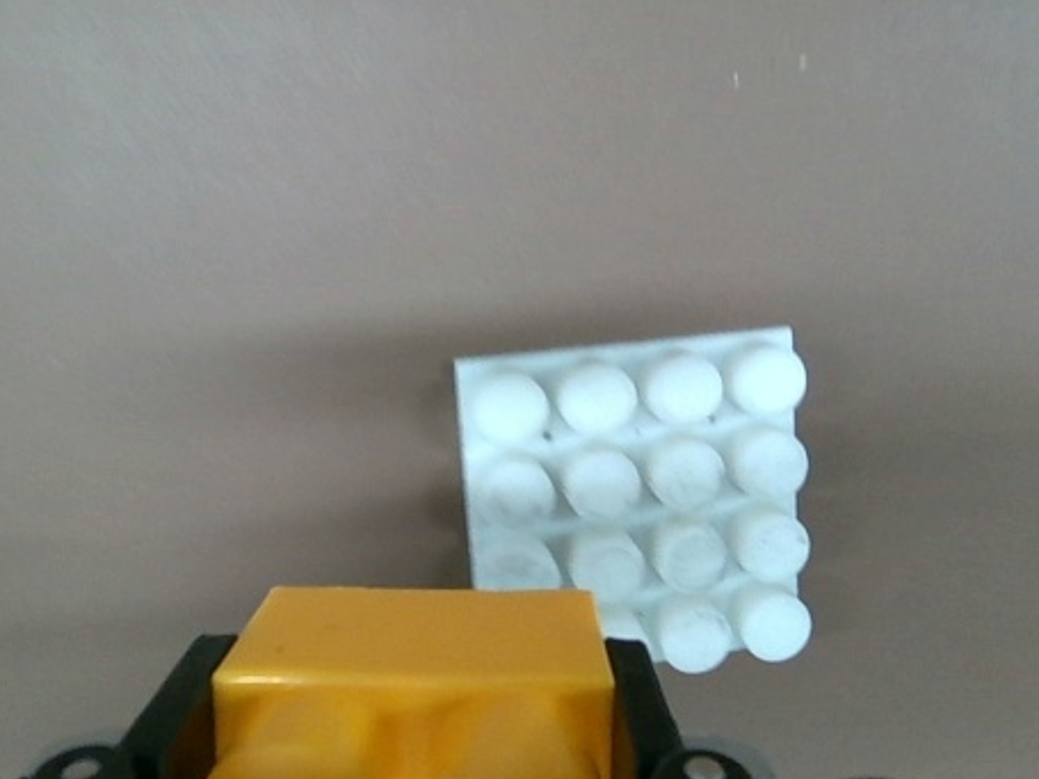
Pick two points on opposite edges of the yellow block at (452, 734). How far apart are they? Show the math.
Physical size ≈ 6.0 cm
Edge pixels: (218, 734), (610, 734)
Size in pixels = 610 − 218 = 392 px
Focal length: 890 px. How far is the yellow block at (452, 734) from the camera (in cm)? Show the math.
Distance from the camera = focal length × physical size / size in pixels = 890 × 6.0 / 392 = 13.6 cm
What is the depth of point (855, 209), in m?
0.338
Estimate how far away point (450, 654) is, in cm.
14.2
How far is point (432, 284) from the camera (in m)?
0.323
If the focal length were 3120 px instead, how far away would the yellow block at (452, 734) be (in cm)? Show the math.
Distance from the camera = focal length × physical size / size in pixels = 3120 × 6.0 / 392 = 47.8 cm
